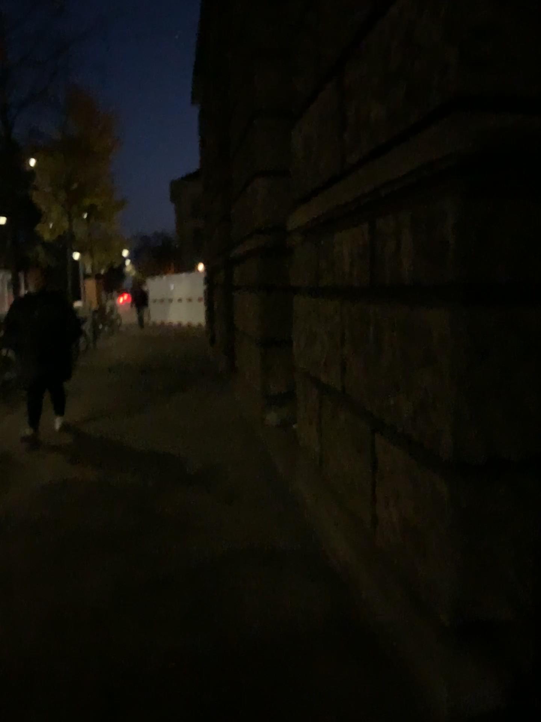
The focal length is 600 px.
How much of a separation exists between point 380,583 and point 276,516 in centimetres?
121

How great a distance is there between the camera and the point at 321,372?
324cm

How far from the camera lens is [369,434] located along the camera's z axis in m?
2.45

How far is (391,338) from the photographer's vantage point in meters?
2.19

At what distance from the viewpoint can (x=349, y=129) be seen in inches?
99.1

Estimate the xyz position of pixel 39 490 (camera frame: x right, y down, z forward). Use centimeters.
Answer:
(-157, 94, 412)

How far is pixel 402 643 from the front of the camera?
82.0 inches

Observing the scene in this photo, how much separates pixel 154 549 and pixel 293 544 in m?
0.71

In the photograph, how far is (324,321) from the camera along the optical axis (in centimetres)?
317

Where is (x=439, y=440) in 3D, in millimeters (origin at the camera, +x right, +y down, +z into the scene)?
(499, 254, 1771)

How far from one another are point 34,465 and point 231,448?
5.08 ft

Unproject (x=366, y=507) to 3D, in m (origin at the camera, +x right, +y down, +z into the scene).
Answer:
(0.41, 0.65, 2.53)

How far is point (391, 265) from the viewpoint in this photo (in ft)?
7.15

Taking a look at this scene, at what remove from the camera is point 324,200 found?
108 inches

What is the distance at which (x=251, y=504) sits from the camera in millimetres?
3699
